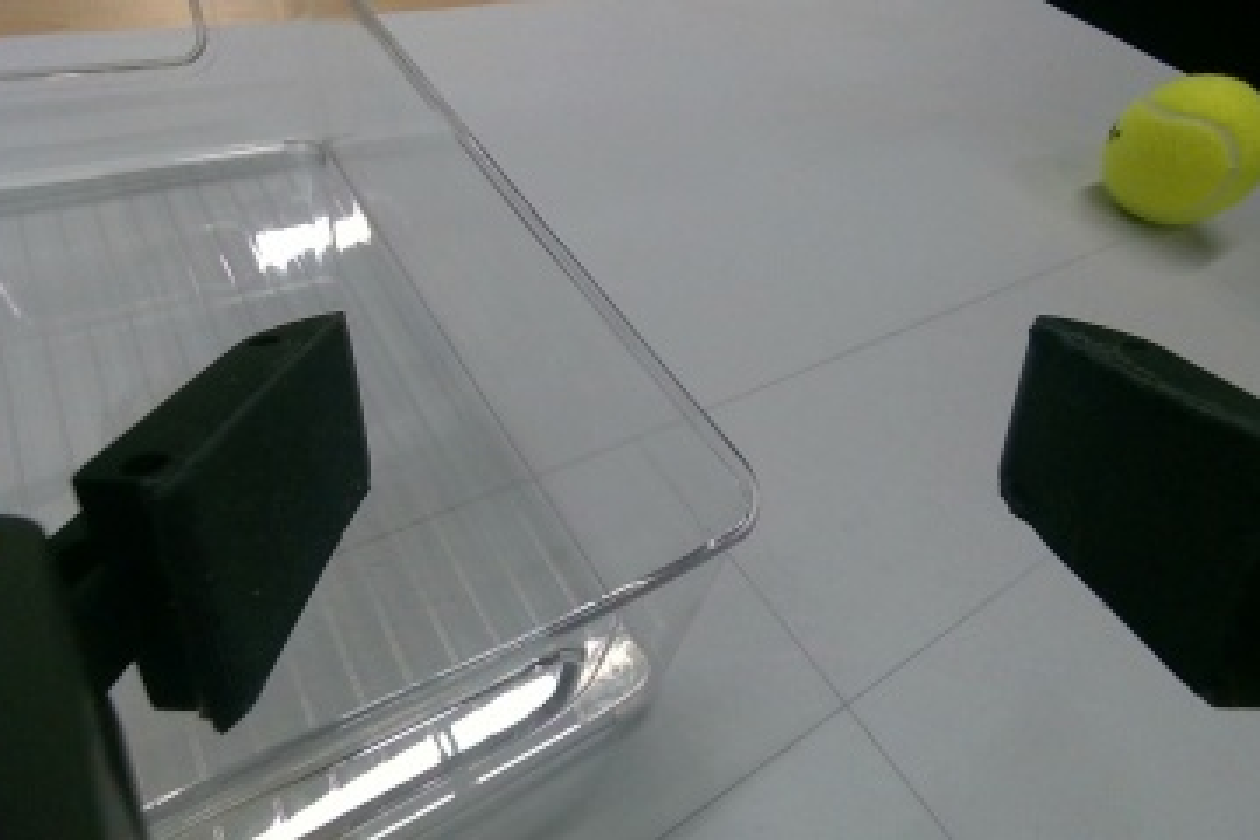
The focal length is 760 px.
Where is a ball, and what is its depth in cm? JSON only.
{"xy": [1188, 148], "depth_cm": 33.5}
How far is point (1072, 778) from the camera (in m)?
0.177
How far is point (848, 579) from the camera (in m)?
0.202
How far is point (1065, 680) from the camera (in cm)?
19.4
